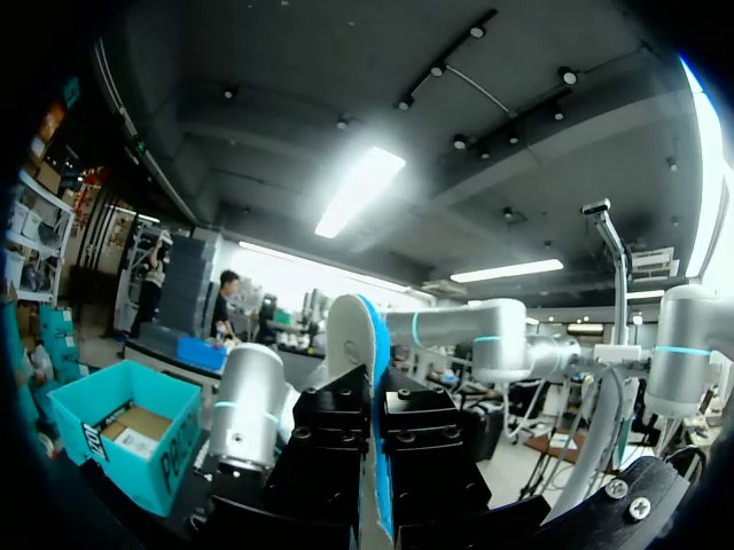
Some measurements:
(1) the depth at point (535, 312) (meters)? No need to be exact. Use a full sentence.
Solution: The distance from the camera to point (535, 312) is 5.3 meters.
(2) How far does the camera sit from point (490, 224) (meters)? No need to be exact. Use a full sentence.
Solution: Looking through the camera, point (490, 224) is about 3.2 meters away.
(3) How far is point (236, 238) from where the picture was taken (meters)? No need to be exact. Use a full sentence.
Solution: The camera sees point (236, 238) at a depth of 4.6 meters.
